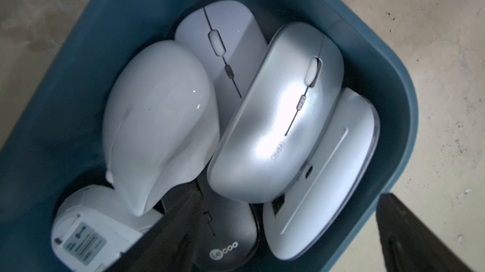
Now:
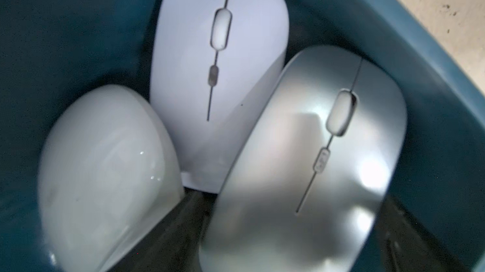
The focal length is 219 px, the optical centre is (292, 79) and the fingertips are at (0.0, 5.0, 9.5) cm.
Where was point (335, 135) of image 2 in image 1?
[309, 86]
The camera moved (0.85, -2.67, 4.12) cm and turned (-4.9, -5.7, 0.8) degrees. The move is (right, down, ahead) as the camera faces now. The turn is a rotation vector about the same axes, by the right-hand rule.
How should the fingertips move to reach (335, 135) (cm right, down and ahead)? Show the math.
Same point in image 1: (309, 86)
Lens distortion: small
With the camera's turn undone = (309, 86) rotated by (4.9, 5.7, -0.8) degrees = (331, 67)
Disparity in y = 67 - 135 = -68 px
Pixels from centre = 67 - 79 = -12 px
Depth = (focal length * move down - pixels from centre * move ahead) / disparity = (219 * (-2.67) - (-12) * 4.12) / (-68) = (-584.73 - (-49.44)) / (-68) = -535.29 / (-68) = 7.9 cm
Right of the camera = (x - centre x) * depth / focal length = (335 - 292) * 7.9 / 219 = 1.6 cm
Down from the camera = (y - centre y) * depth / focal length = (135 - 79) * 7.9 / 219 = 2.0 cm
From the fingertips = (right, down, depth) - fingertips = (1.6, 2.0, 7.9) - (0.0, 5.0, 9.5) = (1.6, -3.0, -1.6) cm
Would closing now pinch that exact spot? no
